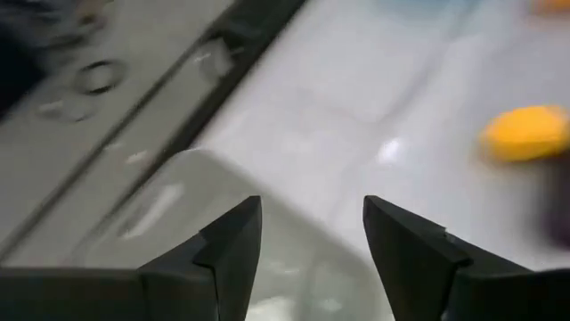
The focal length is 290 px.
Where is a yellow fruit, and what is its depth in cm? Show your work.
Position in the image: (525, 135)
Edge pixels: (521, 108), (530, 159)
Span in pixels = sqrt((530 - 521)^2 + (159 - 108)^2) = 52 px
Actual span: about 4.8 cm
Distance from the camera = focal length * actual span / span in pixels = 290 * 4.8 / 52 = 26.8 cm
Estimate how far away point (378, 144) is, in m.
0.315
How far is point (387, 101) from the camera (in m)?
0.340
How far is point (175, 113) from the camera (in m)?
1.539
